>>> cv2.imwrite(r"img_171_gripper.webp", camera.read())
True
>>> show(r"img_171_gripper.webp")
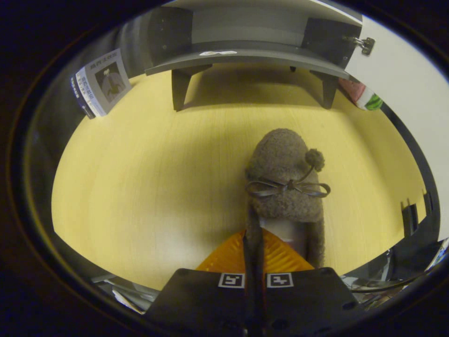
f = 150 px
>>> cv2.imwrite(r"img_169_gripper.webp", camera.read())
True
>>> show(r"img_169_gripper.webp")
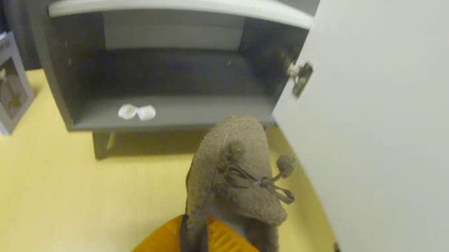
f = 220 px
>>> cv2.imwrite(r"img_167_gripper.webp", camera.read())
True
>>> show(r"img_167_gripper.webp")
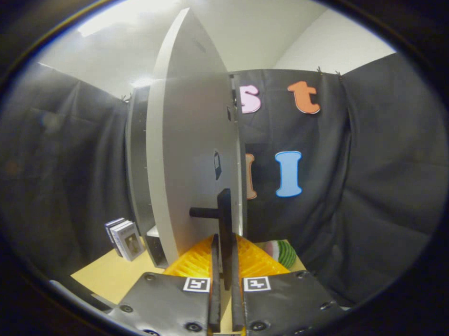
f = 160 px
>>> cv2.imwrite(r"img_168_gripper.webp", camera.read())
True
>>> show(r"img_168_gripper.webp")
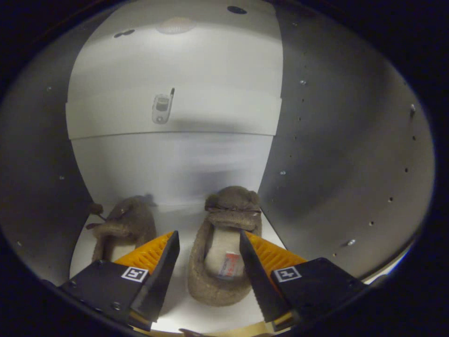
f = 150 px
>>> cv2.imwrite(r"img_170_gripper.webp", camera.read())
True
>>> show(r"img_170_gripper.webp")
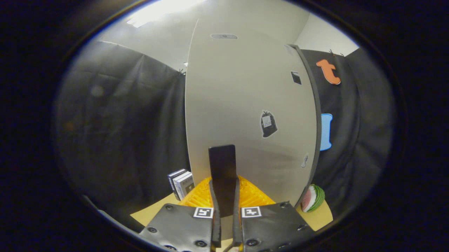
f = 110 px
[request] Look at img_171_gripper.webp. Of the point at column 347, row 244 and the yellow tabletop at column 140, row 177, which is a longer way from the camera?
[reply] yellow tabletop at column 140, row 177
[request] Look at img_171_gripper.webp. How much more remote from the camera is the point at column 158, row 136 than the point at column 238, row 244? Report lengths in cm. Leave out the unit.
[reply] 14.2
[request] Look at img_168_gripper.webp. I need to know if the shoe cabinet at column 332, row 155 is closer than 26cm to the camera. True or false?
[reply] True.
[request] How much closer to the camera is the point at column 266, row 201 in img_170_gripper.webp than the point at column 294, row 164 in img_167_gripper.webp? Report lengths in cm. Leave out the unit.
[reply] 21.7
